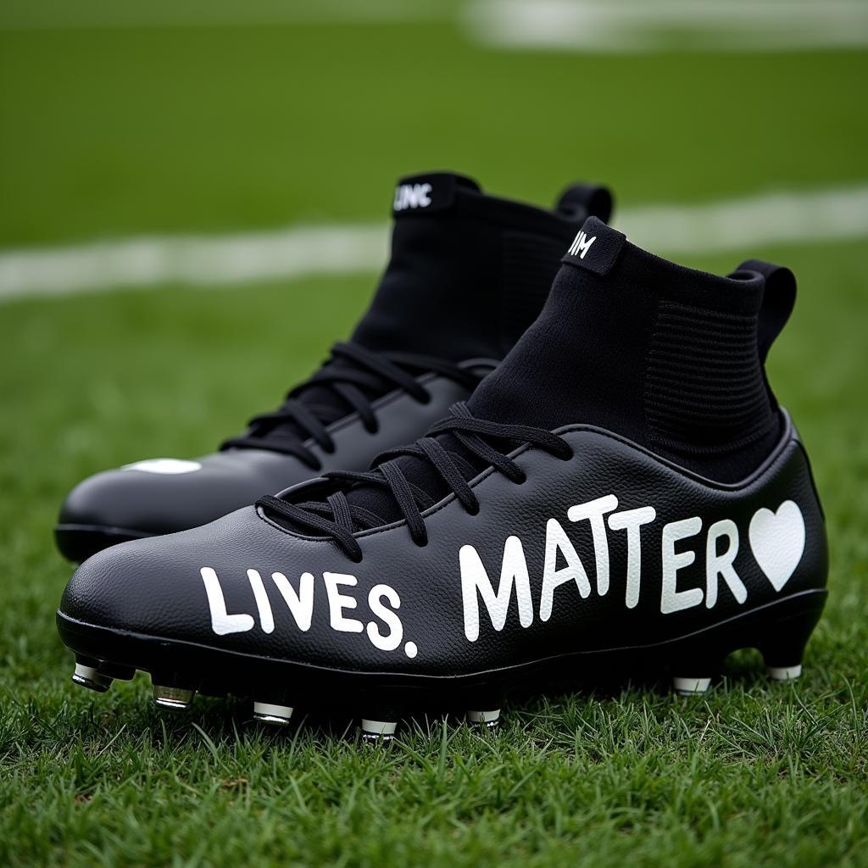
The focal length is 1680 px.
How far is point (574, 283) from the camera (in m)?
0.643
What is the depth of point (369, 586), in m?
0.600
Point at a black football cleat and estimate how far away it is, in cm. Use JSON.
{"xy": [510, 525], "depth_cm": 61.7}
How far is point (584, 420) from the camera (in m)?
0.635
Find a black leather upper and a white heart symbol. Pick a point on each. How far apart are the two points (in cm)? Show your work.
Black leather upper: at (436, 567), depth ~ 60.7 cm
White heart symbol: at (778, 542), depth ~ 66.4 cm
Gap in the image plane ~ 13.5 cm
Depth gap = 66.4 - 60.7 = 5.7 cm
Straight-line distance = sqrt(gap in the image plane**2 + depth gap**2) = sqrt(13.5**2 + 5.7**2) = 14.7 cm
